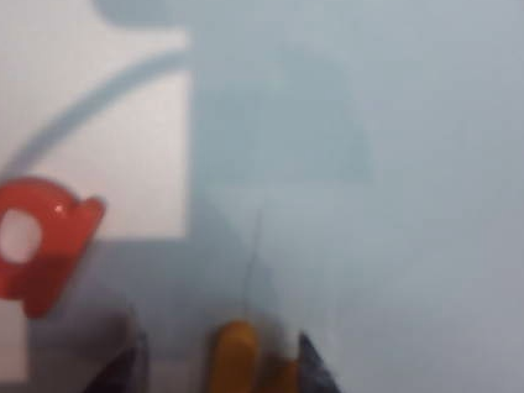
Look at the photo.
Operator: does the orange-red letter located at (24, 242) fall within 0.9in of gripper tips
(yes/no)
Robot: No.
